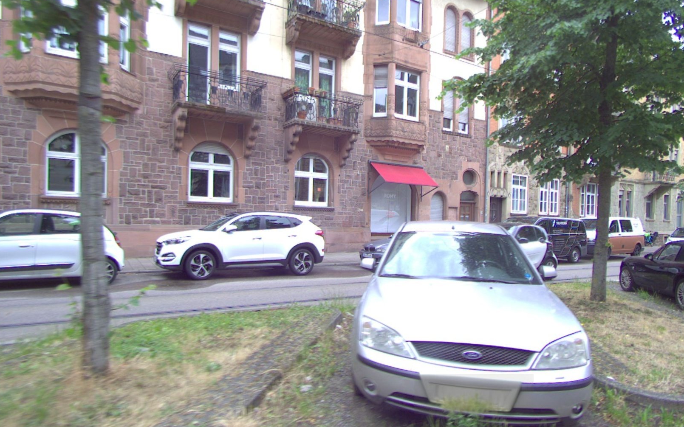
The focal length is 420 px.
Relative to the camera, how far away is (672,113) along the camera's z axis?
222 inches

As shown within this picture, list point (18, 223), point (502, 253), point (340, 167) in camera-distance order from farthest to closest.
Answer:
point (340, 167) → point (18, 223) → point (502, 253)

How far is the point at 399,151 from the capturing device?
728 inches

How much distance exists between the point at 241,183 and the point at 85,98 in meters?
12.0

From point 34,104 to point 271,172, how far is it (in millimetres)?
7292

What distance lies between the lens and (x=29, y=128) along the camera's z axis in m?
11.5

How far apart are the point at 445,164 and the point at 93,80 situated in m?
18.6

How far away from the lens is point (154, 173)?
521 inches

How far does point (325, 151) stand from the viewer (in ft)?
54.6

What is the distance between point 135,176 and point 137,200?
0.73 metres

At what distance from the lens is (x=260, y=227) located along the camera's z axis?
10.7 meters

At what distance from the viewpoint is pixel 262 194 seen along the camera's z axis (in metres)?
15.2

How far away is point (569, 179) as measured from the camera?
6028mm

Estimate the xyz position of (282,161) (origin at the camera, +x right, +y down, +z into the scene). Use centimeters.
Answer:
(-224, -186, 1567)

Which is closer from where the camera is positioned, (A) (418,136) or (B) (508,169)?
(A) (418,136)

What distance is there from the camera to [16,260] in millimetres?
7810

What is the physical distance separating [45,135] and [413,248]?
1190cm

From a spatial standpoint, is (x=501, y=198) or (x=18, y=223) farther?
(x=501, y=198)

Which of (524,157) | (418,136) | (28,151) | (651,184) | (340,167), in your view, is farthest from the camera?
(651,184)

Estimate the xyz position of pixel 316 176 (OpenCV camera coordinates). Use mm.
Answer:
(-1225, -1688, 20180)

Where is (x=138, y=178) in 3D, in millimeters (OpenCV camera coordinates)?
(-6378, -1056, 12970)

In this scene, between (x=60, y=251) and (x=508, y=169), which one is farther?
(x=508, y=169)

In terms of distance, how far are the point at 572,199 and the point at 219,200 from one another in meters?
21.5
